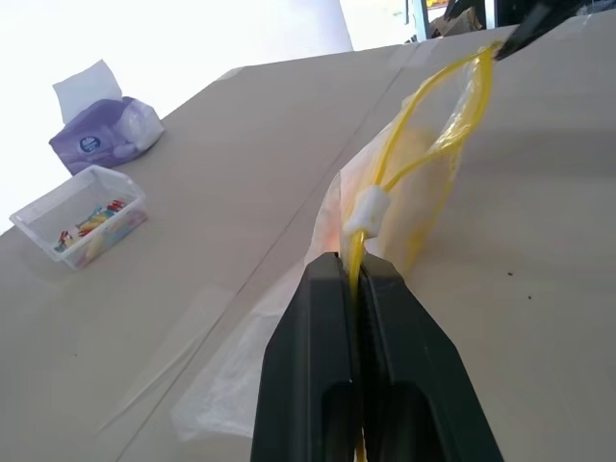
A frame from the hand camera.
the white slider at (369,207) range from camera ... 3.5 inches
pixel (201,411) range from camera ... 9.1 inches
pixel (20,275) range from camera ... 17.1 inches
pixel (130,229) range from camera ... 17.1 inches
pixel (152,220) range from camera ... 17.0 inches
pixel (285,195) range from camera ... 14.9 inches
